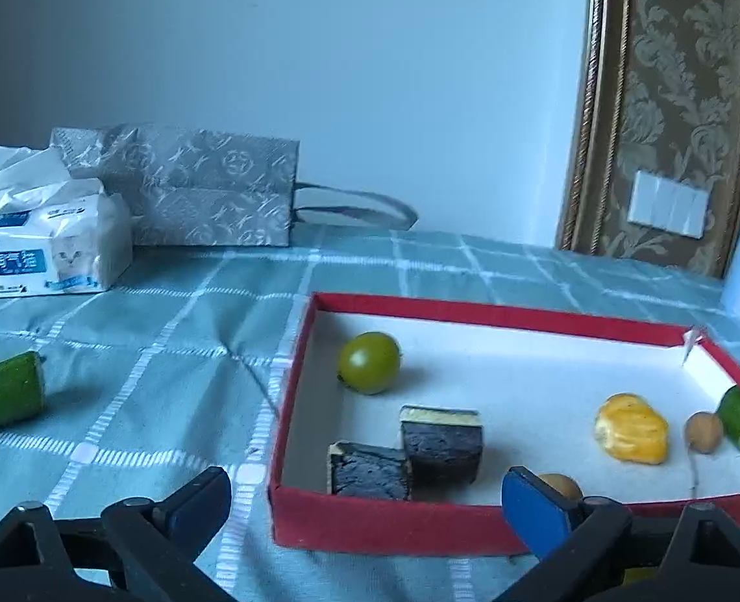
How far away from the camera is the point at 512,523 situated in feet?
0.382

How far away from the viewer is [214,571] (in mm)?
153

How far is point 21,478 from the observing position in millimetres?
177

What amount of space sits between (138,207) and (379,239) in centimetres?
28.5

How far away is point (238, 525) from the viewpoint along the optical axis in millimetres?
177

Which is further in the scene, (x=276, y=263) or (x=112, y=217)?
(x=276, y=263)

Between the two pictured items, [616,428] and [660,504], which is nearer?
[660,504]

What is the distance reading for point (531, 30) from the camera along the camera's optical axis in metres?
0.688

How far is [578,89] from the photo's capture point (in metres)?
0.674

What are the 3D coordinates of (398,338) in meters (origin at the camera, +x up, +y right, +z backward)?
(-0.025, 0.020, -0.332)

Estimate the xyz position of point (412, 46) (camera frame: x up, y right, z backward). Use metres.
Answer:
(0.410, 0.067, -0.701)

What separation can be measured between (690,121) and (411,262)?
62.2 centimetres

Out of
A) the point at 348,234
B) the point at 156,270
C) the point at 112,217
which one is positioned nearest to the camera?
the point at 112,217

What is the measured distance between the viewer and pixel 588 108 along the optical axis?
0.670 meters

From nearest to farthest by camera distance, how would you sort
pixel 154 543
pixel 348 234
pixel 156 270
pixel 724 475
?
pixel 154 543
pixel 724 475
pixel 156 270
pixel 348 234

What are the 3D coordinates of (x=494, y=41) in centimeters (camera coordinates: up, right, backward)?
(43.0, 20.1, -69.6)

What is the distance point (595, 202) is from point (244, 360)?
65.2cm

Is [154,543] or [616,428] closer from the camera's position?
[154,543]

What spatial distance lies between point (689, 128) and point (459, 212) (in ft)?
1.521

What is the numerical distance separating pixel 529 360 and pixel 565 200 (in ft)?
1.637

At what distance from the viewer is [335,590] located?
0.153 metres

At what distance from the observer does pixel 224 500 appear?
117 millimetres

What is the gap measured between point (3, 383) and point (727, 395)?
442mm
